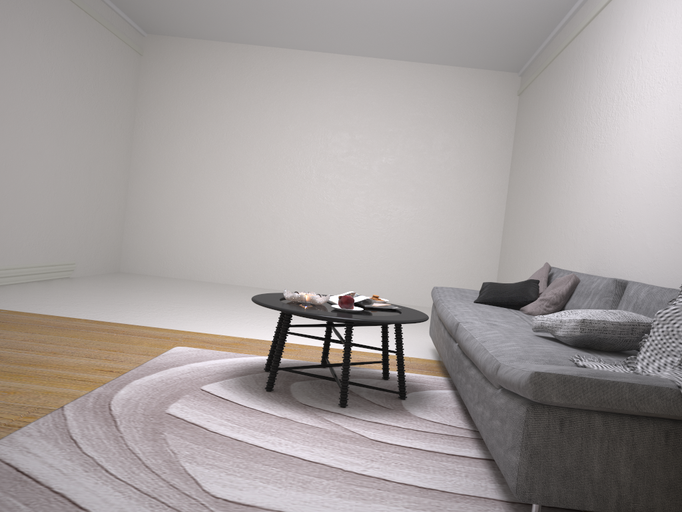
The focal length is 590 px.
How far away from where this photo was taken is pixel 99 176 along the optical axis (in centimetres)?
714

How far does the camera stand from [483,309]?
3.68m

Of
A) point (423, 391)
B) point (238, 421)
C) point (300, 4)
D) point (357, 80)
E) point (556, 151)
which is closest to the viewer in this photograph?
point (238, 421)

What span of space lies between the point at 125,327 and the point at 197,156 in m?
4.23

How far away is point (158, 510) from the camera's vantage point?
161cm

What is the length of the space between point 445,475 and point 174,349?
6.86 feet

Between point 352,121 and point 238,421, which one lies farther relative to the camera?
point 352,121

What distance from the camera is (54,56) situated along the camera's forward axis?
5.93m

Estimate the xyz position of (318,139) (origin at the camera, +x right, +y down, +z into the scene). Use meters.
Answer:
(-0.62, -1.57, 7.89)

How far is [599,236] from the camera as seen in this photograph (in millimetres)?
4391

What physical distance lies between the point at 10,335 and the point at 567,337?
314 centimetres

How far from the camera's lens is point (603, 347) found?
8.22ft

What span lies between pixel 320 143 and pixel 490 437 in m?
6.28

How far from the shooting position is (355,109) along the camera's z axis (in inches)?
310

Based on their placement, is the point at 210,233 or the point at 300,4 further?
the point at 210,233

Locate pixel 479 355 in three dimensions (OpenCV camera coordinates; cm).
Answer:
(47, 40, 239)

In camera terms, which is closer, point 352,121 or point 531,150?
point 531,150

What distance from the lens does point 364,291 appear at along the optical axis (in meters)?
7.93

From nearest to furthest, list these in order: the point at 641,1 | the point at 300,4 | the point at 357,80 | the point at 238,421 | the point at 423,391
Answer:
1. the point at 238,421
2. the point at 423,391
3. the point at 641,1
4. the point at 300,4
5. the point at 357,80

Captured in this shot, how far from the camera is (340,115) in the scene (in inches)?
310

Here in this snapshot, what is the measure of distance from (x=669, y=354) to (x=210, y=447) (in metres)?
1.64

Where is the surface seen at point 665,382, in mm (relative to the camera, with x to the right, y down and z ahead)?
(856, 357, 1678)

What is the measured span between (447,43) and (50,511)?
6.55m
